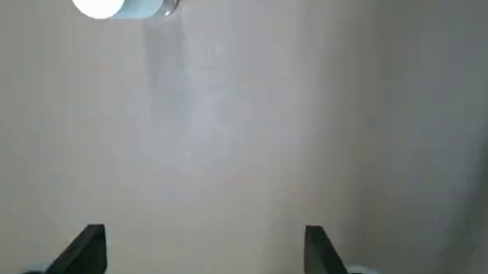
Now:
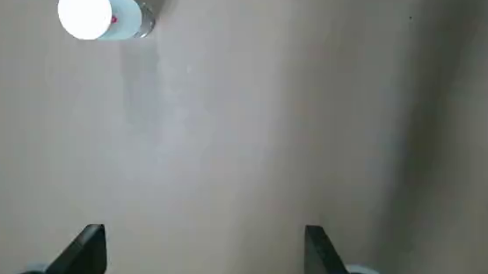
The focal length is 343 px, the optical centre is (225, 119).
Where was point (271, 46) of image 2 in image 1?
[311, 22]
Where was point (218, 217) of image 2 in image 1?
[249, 212]
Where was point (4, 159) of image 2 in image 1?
[28, 147]
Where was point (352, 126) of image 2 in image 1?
[403, 114]
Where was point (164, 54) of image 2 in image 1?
[190, 34]
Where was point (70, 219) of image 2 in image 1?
[95, 209]
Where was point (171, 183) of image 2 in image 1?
[199, 175]
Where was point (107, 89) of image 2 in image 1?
[130, 73]
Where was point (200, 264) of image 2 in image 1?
[229, 260]
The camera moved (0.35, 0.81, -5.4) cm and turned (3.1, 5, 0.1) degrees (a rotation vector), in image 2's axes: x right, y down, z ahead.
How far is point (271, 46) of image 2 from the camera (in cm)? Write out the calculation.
Same point in image 1: (311, 22)
Lens distortion: small
With the camera's turn undone = (311, 22) rotated by (-3.1, -5, -0.1) degrees = (279, 43)
Shift in x = 279 - 271 = 8 px, too small to triangulate
Estimated depth ≈ 53.6 cm
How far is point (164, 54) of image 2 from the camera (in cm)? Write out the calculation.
Same point in image 1: (190, 34)
Lens distortion: small
With the camera's turn undone = (190, 34) rotated by (-3.1, -5, -0.1) degrees = (160, 53)
Shift in x = 160 - 164 = -4 px, too small to triangulate
Estimated depth ≈ 54.8 cm
